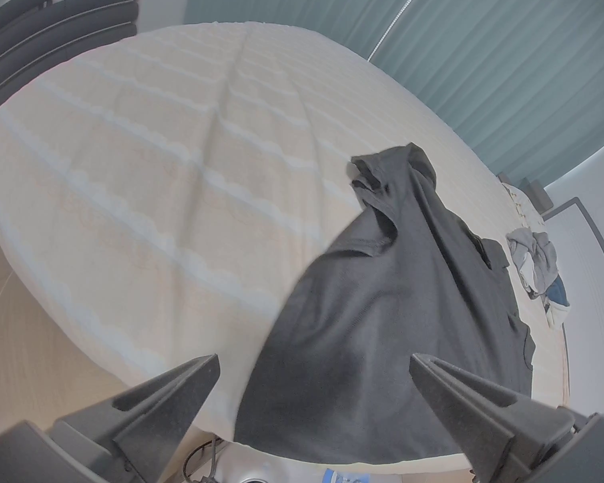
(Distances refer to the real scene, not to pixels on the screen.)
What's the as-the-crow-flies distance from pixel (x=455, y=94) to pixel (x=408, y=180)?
That's roughly 1456 millimetres.
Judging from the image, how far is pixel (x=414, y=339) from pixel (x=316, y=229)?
About 138 millimetres, straight-line.
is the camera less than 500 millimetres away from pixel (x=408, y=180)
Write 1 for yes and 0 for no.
1
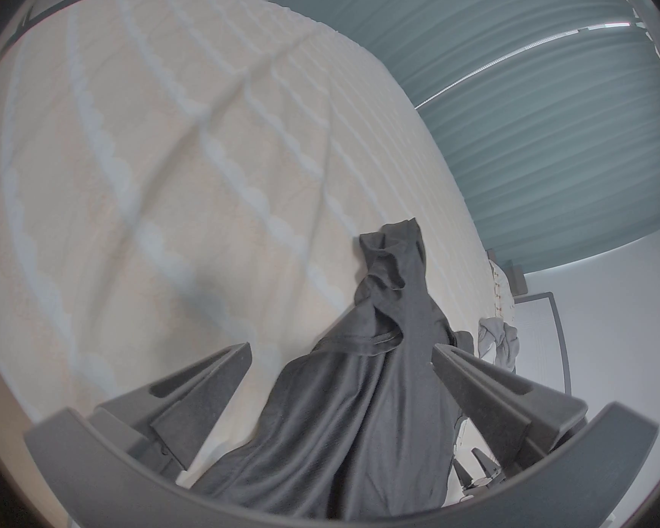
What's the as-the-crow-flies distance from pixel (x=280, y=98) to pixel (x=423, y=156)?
That's roughly 545 millimetres.
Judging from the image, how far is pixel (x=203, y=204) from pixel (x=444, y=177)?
About 893 millimetres, straight-line.
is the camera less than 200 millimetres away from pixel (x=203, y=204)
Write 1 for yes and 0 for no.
1
